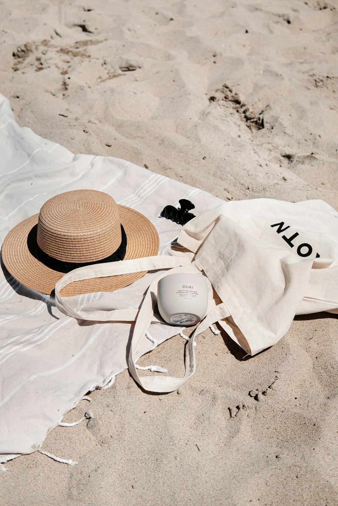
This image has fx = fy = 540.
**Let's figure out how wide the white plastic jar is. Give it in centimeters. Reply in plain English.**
Approximately 9.5cm.

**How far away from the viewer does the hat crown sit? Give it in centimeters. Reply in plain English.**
Maybe 102.6cm.

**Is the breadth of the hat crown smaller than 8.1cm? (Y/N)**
N

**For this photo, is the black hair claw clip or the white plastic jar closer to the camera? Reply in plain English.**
Pretty sure it's the white plastic jar.

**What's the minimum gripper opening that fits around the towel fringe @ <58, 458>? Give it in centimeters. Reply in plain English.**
Maybe 0.8cm.

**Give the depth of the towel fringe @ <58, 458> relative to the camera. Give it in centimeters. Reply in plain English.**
Somewhere near 89.1cm.

